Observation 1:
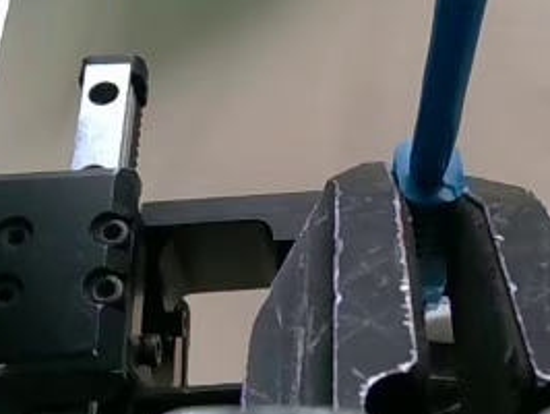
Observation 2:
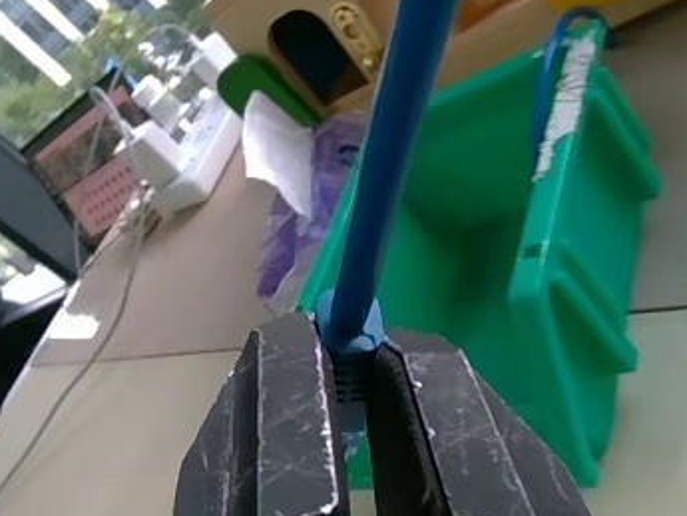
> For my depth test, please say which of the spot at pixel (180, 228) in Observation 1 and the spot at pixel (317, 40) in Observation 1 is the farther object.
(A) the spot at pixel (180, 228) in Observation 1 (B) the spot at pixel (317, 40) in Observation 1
B
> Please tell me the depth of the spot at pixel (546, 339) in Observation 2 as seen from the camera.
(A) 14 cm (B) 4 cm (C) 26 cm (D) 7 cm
C
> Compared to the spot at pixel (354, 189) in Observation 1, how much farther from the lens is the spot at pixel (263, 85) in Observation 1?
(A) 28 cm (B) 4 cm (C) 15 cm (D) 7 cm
C
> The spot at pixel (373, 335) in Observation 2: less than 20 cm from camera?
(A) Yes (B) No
A
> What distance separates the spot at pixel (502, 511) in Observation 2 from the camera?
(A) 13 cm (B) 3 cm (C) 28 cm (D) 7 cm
D
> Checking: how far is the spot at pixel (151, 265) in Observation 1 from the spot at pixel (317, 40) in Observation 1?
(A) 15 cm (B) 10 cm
B
